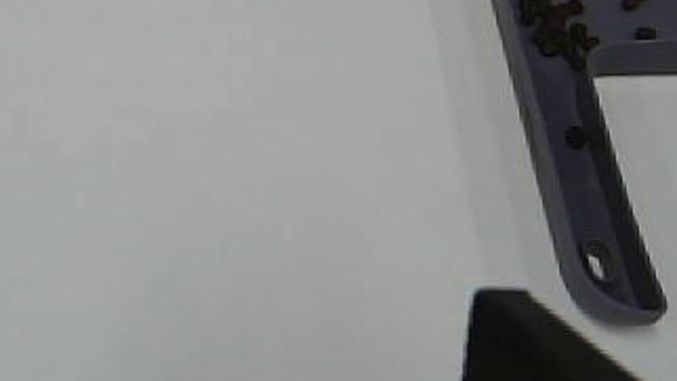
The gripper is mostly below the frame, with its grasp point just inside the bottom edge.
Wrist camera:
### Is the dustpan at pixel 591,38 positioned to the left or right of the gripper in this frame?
right

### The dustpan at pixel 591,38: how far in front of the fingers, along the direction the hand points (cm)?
36.5 centimeters

